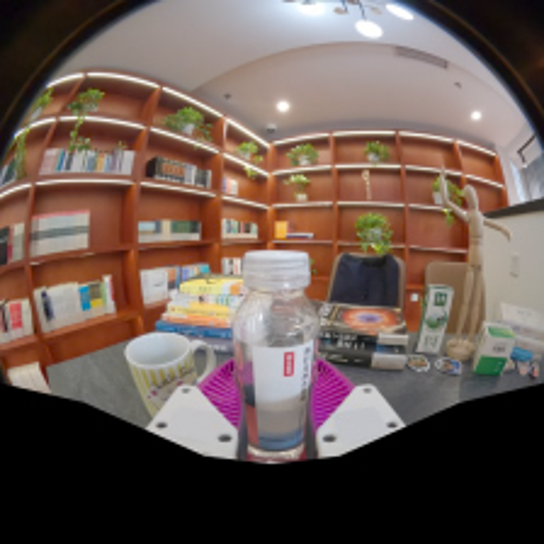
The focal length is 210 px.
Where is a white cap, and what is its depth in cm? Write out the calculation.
Location: (275, 265)
Opposite edges: (276, 251), (276, 290)
Size in the image = 290 − 251 = 39 px
Physical size ≈ 2.0 cm
Depth = focal length × physical size / size in the image = 210 × 2.0 / 39 = 10.8 cm
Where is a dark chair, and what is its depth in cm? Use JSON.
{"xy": [367, 280], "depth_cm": 89.1}
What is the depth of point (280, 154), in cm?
246.9
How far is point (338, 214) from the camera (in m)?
2.262
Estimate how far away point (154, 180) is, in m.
1.173
